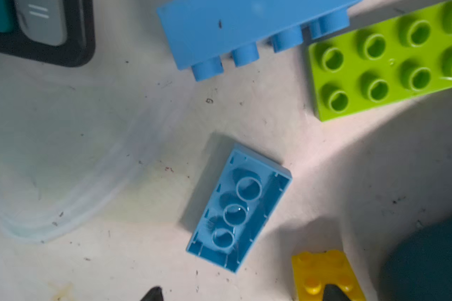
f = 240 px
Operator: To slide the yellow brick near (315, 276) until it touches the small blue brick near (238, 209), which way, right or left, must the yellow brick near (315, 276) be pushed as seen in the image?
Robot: Left.
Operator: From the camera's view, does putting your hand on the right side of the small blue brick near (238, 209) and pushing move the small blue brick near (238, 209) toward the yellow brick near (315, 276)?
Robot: No.
